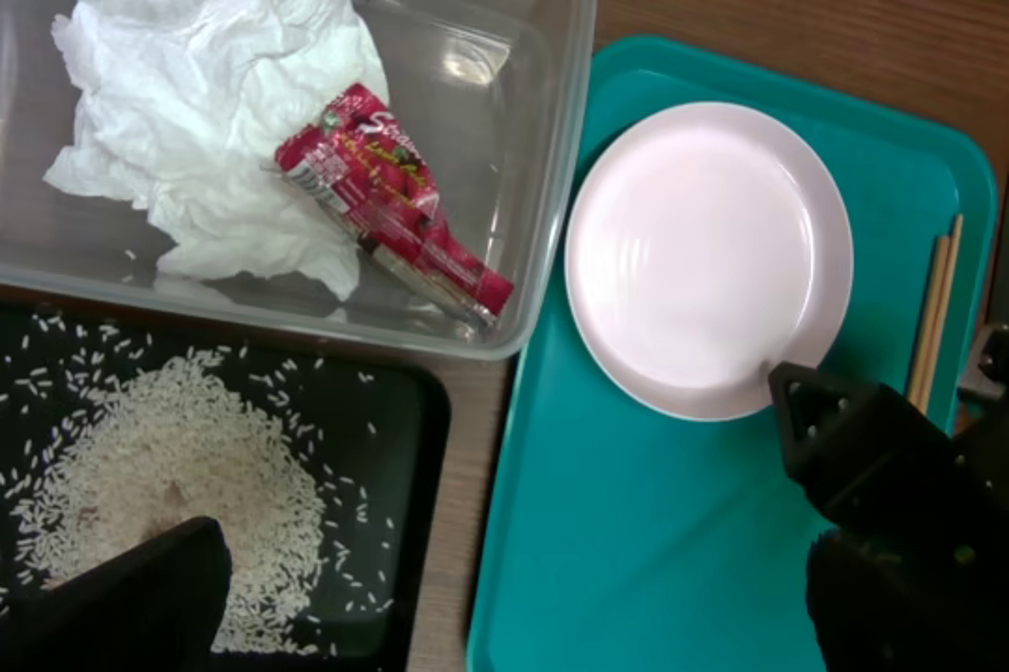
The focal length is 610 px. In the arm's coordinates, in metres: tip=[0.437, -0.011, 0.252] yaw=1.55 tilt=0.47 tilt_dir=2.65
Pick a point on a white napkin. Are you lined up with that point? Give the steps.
White napkin: at (206, 75)
Where the gripper would land: (416, 381)
Offset right in the picture ≈ -0.101 m
Offset up in the picture ≈ 0.151 m
Picture right, in the arm's axes = (cos(yaw), sin(yaw)) = (cos(1.55), sin(1.55)) = (0.021, 1.000)
Picture up, in the arm's axes = (-sin(yaw), cos(yaw)) = (-1.000, 0.021)
Move = offset right × picture right + offset up × picture up = -0.101 × (0.021, 1.000) + 0.151 × (-1.000, 0.021) = (-0.153, -0.098) m
Goal = tip + move = (0.437, -0.011) + (-0.153, -0.098) = (0.284, -0.109) m
Length of the move = √((-0.153)² + (-0.098)²) = 0.182 m
Lined up (within 0.02 m)? 0.182 ≥ 0.02, so no
